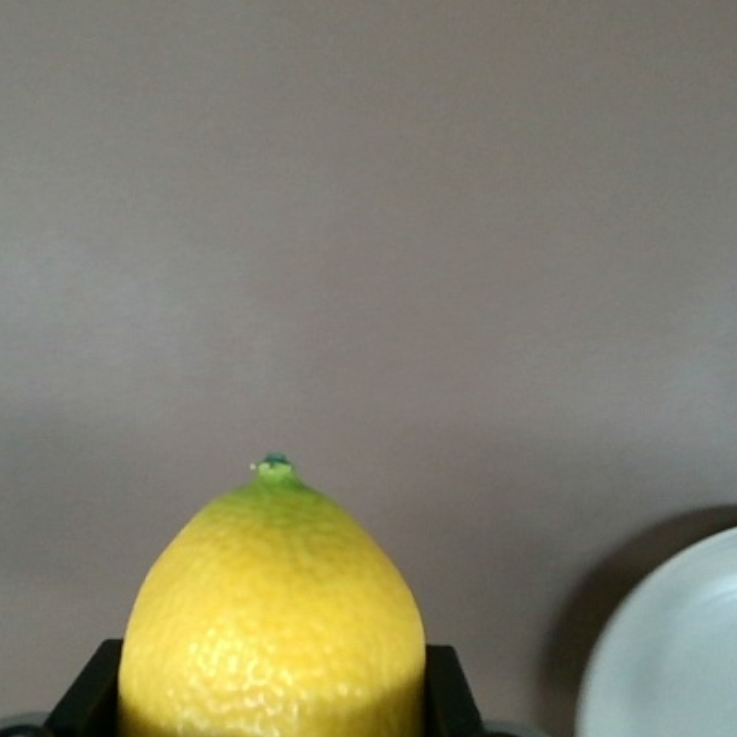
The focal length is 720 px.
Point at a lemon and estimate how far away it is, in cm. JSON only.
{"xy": [273, 656], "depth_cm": 11.9}
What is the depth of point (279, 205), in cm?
34.6
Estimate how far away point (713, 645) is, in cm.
34.2
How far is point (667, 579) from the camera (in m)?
0.331
